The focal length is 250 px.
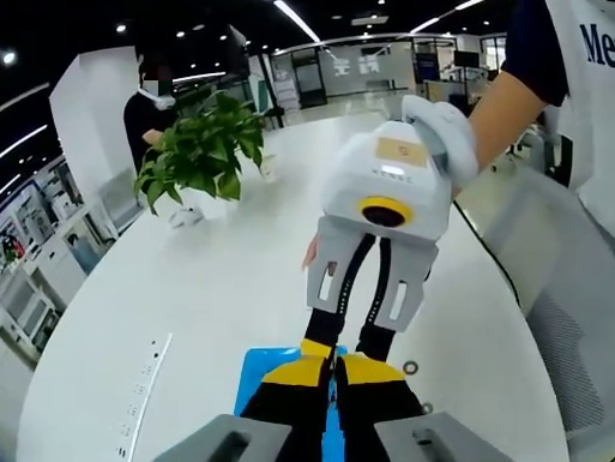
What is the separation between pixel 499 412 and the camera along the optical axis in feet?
0.538

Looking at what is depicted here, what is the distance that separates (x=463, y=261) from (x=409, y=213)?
33.6 centimetres

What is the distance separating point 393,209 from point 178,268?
0.575 m

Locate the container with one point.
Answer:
(257, 378)

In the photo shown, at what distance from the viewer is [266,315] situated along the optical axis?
0.383m

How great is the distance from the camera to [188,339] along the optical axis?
1.218 ft

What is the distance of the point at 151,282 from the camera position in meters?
0.534

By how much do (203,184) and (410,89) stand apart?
21.658 ft

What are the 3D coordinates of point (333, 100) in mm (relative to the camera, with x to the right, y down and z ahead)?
(626, -3447, 6018)

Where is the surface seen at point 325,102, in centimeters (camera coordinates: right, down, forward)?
(41.3, -340.7, 610.3)

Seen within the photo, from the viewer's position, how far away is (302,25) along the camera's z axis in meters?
4.503

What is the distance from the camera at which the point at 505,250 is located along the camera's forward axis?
350mm

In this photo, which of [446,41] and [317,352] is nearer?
[317,352]

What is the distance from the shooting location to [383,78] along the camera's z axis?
5489mm

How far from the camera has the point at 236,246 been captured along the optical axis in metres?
0.569

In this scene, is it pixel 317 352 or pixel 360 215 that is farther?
pixel 317 352

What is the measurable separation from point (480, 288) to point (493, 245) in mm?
124

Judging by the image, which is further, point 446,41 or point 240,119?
point 446,41
